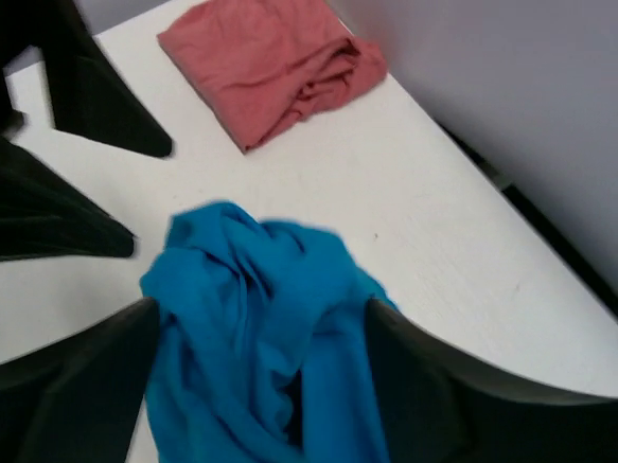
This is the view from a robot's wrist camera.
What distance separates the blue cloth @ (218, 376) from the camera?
Around 168 mm.
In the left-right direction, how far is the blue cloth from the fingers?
My estimate is 18 mm to the left.
